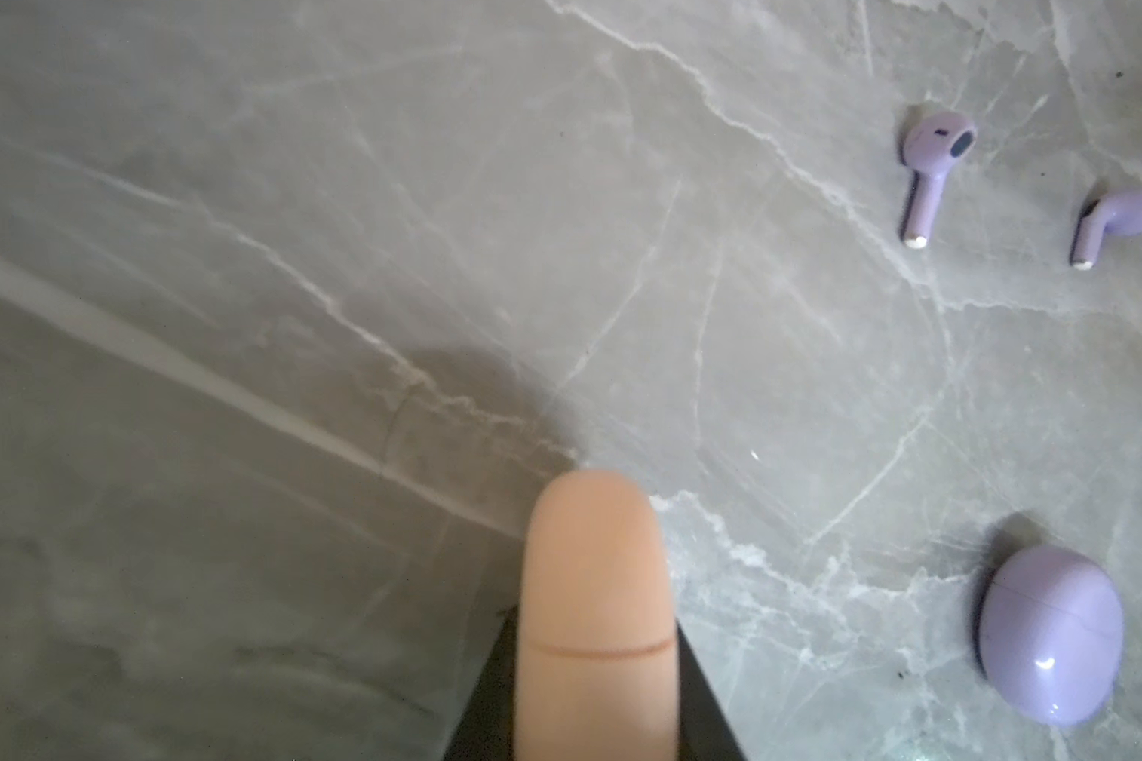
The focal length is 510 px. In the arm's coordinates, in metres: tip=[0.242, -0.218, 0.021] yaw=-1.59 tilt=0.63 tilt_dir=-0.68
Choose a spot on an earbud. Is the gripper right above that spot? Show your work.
Earbud: pixel (1125, 213)
Spot straight below the gripper: (565, 613)
Error right in the image ≈ 0.201 m
Error up in the image ≈ 0.096 m
Image right, in the arm's axes = (cos(yaw), sin(yaw)) = (cos(-1.59), sin(-1.59)) = (-0.019, -1.000)
Image up, in the arm's axes = (-sin(yaw), cos(yaw)) = (1.000, -0.019)
Move = error right × image right + error up × image up = 0.201 × (-0.019, -1.000) + 0.096 × (1.000, -0.019) = (0.092, -0.203) m
New position = tip + move = (0.242, -0.218) + (0.092, -0.203) = (0.334, -0.421) m
Length of the move = √(0.092² + (-0.203)²) = 0.223 m
Lined up (within 0.02 m)? 0.223 ≥ 0.02, so no
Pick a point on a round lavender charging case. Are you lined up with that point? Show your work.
Round lavender charging case: pixel (1050, 628)
Spot straight below the gripper: (565, 613)
Error right in the image ≈ 0.143 m
Error up in the image ≈ -0.023 m
Image right, in the arm's axes = (cos(yaw), sin(yaw)) = (cos(-1.59), sin(-1.59)) = (-0.019, -1.000)
Image up, in the arm's axes = (-sin(yaw), cos(yaw)) = (1.000, -0.019)
Move = error right × image right + error up × image up = 0.143 × (-0.019, -1.000) + (-0.023) × (1.000, -0.019) = (-0.026, -0.143) m
New position = tip + move = (0.242, -0.218) + (-0.026, -0.143) = (0.216, -0.361) m
Length of the move = √((-0.026)² + (-0.143)²) = 0.145 m
Lined up (within 0.02 m)? 0.145 ≥ 0.02, so no
